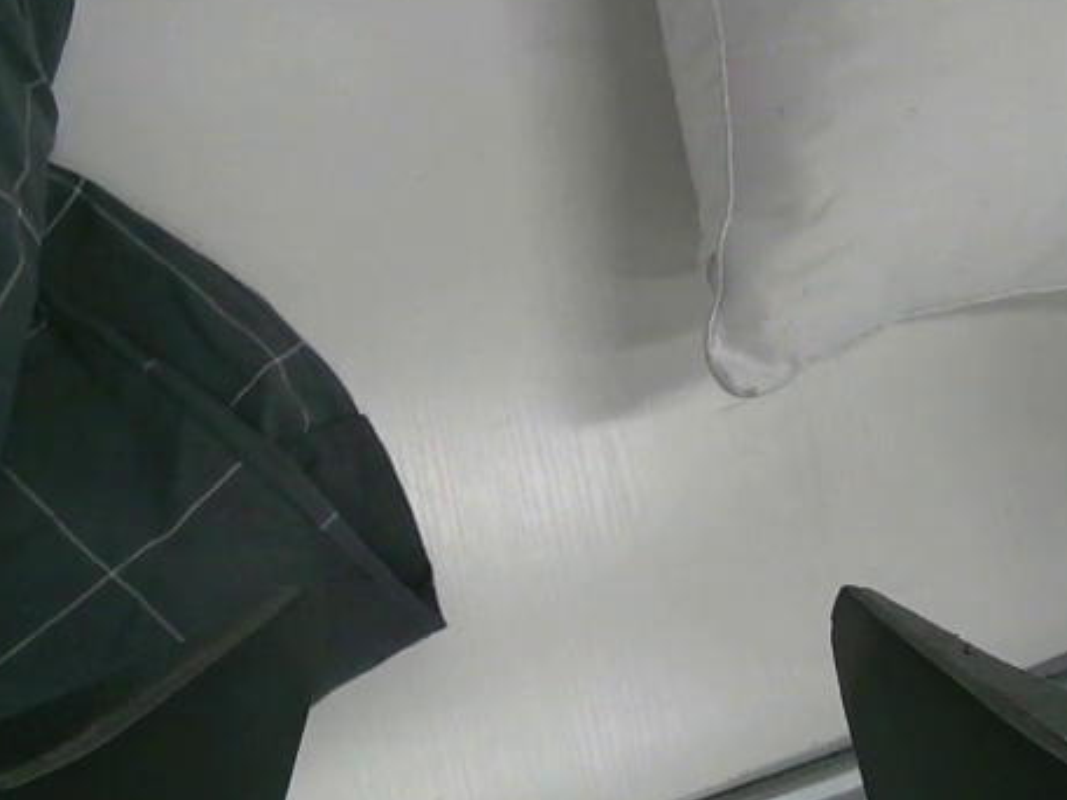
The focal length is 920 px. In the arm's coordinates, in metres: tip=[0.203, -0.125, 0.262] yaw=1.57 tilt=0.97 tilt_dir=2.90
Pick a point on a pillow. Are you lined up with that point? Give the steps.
Pillow: pixel (953, 139)
Spot straight below the gripper: (378, 570)
Error right in the picture ≈ 0.184 m
Error up in the picture ≈ 0.152 m
Picture right, in the arm's axes = (cos(yaw), sin(yaw)) = (cos(1.57), sin(1.57)) = (0.001, 1.000)
Picture up, in the arm's axes = (-sin(yaw), cos(yaw)) = (-1.000, 0.001)
Move = error right * picture right + error up * picture up = 0.184 * (0.001, 1.000) + 0.152 * (-1.000, 0.001) = (-0.152, 0.184) m
Target = tip + move = (0.203, -0.125) + (-0.152, 0.184) = (0.051, 0.059) m
Distance to move = sqrt((-0.152)^2 + 0.184^2) = 0.239 m
Lined up (within 0.02 m)? 0.239 >= 0.02, so no
